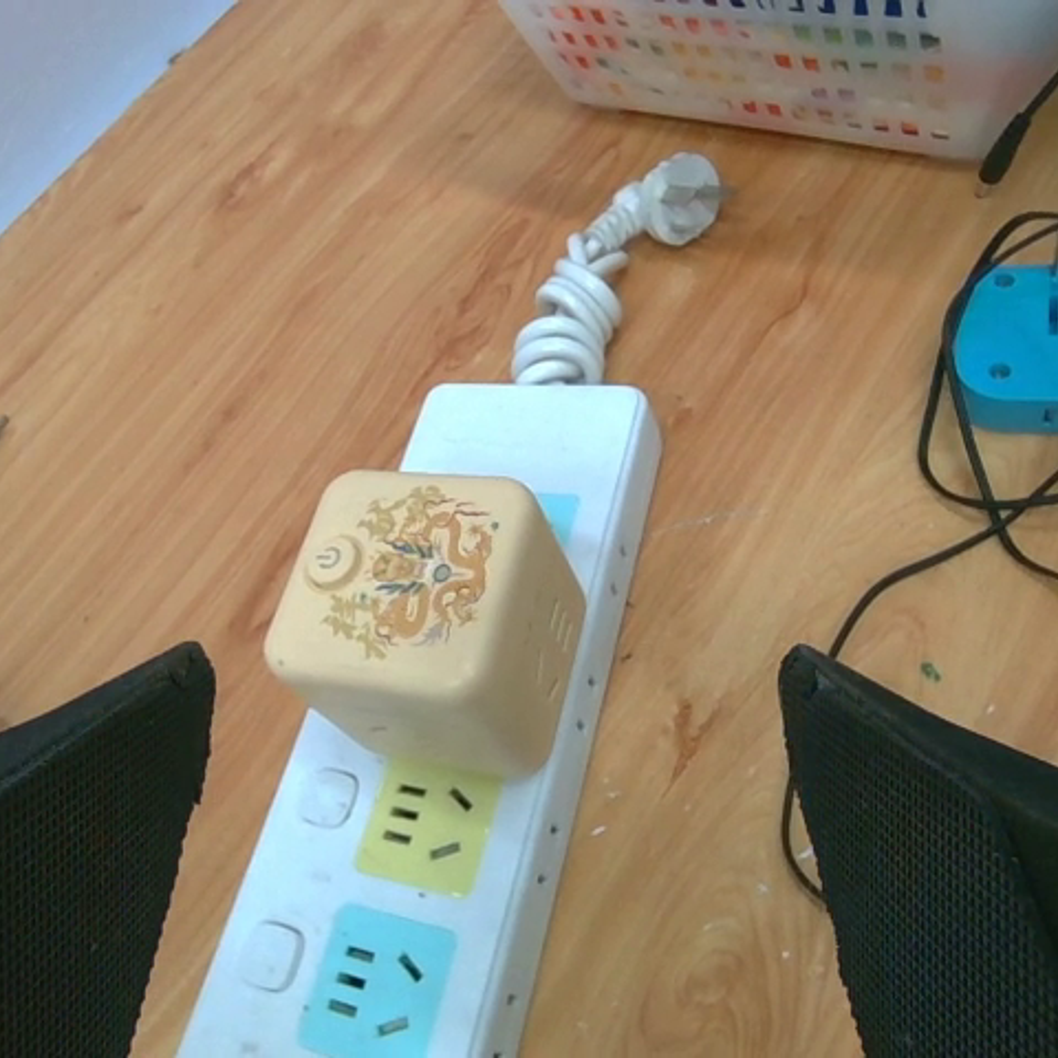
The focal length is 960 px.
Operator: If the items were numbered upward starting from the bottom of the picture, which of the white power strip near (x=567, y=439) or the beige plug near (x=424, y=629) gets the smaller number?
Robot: the beige plug
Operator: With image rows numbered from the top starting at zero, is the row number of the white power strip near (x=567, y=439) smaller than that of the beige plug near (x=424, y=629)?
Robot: yes
